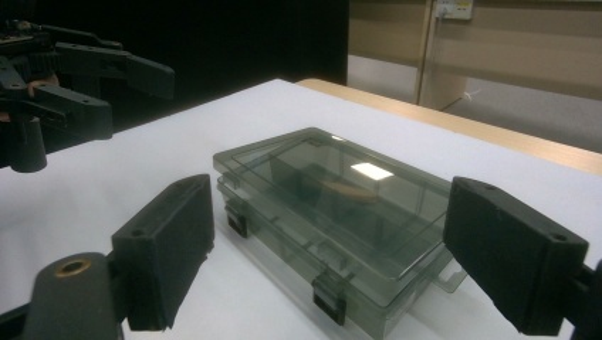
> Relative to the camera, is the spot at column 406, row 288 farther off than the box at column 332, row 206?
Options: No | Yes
No
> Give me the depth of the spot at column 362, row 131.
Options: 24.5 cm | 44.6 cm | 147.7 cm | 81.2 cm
44.6 cm
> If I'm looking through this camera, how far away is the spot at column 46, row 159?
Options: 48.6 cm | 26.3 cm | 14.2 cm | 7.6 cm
26.3 cm
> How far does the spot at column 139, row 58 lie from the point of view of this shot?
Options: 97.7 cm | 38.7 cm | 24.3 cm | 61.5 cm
24.3 cm
